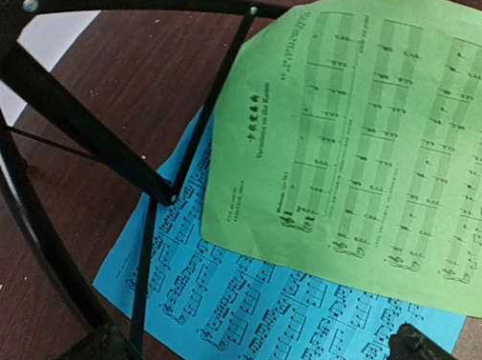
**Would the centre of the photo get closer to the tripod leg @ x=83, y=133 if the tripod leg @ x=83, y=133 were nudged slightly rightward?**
yes

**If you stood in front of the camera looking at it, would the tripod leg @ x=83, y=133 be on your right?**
yes

